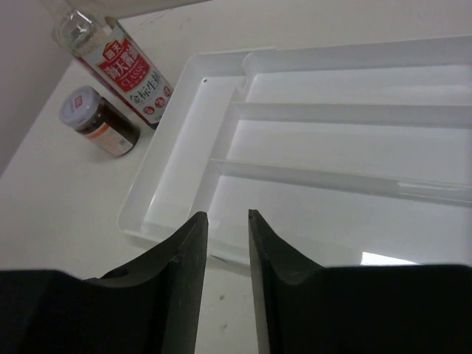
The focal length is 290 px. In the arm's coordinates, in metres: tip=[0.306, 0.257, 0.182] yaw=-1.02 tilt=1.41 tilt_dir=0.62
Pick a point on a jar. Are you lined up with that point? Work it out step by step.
Jar: pixel (85, 110)
Where the gripper would land, going straight down: (296, 276)
Offset right in the image ≈ -0.228 m
Offset up in the image ≈ 0.207 m
Image right, in the arm's axes = (cos(yaw), sin(yaw)) = (cos(-1.02), sin(-1.02)) = (0.523, -0.852)
Image up, in the arm's axes = (-sin(yaw), cos(yaw)) = (0.852, 0.523)
Move = offset right × image right + offset up × image up = -0.228 × (0.523, -0.852) + 0.207 × (0.852, 0.523) = (0.057, 0.303) m
Target = tip + move = (0.306, 0.257) + (0.057, 0.303) = (0.363, 0.560) m
Length of the move = √(0.057² + 0.303²) = 0.308 m
Lined up (within 0.02 m)? 0.308 ≥ 0.02, so no
